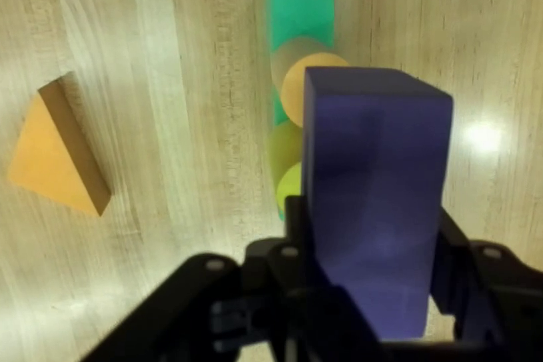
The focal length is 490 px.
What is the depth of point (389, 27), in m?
0.38
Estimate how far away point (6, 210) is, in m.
0.41
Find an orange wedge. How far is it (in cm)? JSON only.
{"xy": [52, 159], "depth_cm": 35.5}
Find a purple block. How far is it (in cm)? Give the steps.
Position in the image: (378, 201)
Opposite edges: (307, 201), (440, 206)
Apparent span = √((440 - 307)² + (206 - 201)²) = 133 px
Physical span ≈ 3.9 cm
Depth = focal length · physical span / apparent span = 490 · 3.9 / 133 = 14.4 cm
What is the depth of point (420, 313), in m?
0.15
